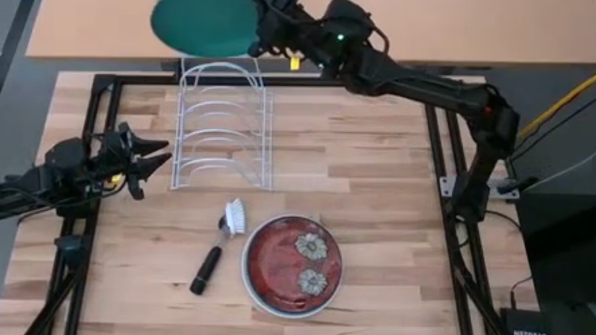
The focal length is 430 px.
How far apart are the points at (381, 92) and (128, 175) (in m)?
0.511
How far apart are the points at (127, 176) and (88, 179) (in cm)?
9.2
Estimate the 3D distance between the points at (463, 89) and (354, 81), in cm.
17.1
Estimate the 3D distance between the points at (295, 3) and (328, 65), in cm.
11.7
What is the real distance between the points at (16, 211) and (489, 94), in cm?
95.3
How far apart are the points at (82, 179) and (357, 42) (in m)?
0.605
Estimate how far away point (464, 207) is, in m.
0.925
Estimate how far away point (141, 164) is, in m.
0.881
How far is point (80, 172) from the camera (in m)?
0.841
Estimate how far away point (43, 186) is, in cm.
85.9
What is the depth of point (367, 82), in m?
0.702
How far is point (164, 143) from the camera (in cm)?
93.4
